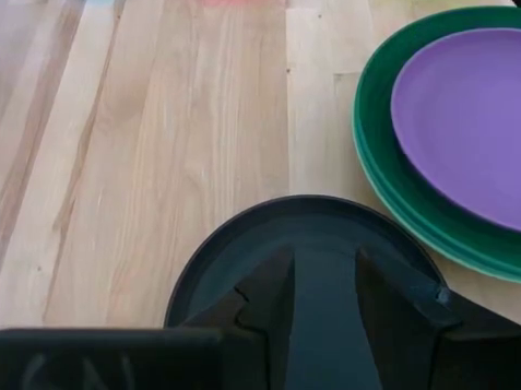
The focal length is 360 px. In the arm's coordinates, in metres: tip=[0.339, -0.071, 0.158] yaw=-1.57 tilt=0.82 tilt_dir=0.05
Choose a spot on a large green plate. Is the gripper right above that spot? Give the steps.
Large green plate: at (517, 257)
Spot straight below the gripper: (313, 320)
Error right in the image ≈ 0.131 m
Error up in the image ≈ 0.033 m
Image right, in the arm's axes = (cos(yaw), sin(yaw)) = (cos(-1.57), sin(-1.57)) = (0.001, -1.000)
Image up, in the arm's axes = (-sin(yaw), cos(yaw)) = (1.000, 0.001)
Move = error right × image right + error up × image up = 0.131 × (0.001, -1.000) + 0.033 × (1.000, 0.001) = (0.033, -0.131) m
Target = tip + move = (0.339, -0.071) + (0.033, -0.131) = (0.372, -0.202) m
Distance to move = √(0.033² + (-0.131)²) = 0.135 m
Lined up (within 0.02 m)? 0.135 ≥ 0.02, so no
